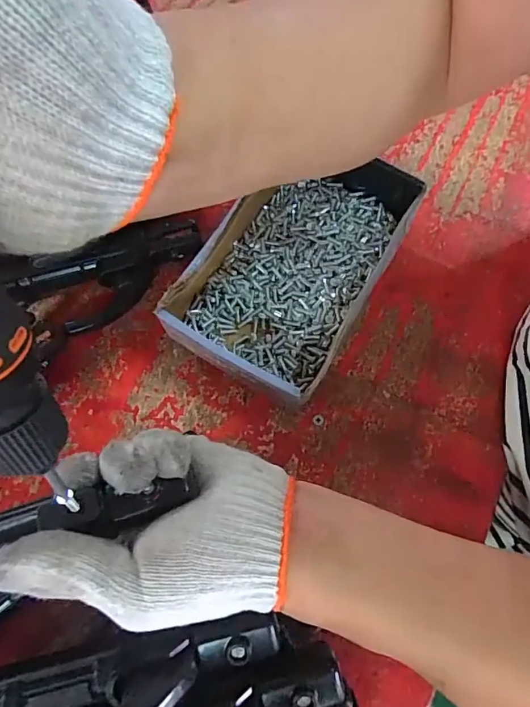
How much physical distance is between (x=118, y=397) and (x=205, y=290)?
0.354 ft

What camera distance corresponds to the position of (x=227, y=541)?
0.209m

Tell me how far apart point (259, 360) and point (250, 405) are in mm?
35

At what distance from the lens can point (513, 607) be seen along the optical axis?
227 millimetres

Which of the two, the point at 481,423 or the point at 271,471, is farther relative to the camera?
the point at 481,423

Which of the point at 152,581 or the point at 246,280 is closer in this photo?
the point at 152,581

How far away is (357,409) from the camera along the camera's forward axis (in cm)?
33.7

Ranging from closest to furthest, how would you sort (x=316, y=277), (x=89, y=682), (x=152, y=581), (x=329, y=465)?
(x=152, y=581), (x=89, y=682), (x=329, y=465), (x=316, y=277)

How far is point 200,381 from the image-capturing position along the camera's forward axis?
0.346 m

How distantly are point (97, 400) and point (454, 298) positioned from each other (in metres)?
0.299

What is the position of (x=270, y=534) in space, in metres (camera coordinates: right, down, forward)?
(0.003, 0.089, 0.217)

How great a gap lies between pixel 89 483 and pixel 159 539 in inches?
1.96

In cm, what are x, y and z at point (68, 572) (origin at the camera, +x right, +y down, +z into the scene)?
(-8.8, 9.8, 19.7)

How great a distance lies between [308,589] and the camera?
21.8 cm

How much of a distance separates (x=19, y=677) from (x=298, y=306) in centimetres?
28.9

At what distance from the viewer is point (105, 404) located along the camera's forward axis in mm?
341

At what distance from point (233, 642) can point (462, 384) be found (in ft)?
0.782

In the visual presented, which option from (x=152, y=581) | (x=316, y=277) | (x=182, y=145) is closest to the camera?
(x=182, y=145)

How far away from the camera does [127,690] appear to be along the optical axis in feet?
0.722

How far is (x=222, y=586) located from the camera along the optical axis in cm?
20.3

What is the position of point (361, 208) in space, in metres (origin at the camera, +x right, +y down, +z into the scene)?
(0.082, -0.123, 0.376)

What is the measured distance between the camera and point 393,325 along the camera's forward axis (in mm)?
360
